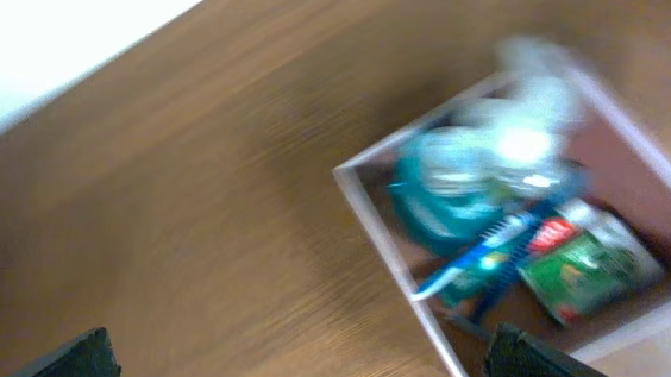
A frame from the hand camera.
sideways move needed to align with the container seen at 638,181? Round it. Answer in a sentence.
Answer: Relative to the jaws, the side-to-side position of the container seen at 638,181 is 10 inches to the right.
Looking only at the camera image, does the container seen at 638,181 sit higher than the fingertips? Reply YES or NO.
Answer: YES.
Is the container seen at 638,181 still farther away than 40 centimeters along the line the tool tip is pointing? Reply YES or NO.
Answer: NO
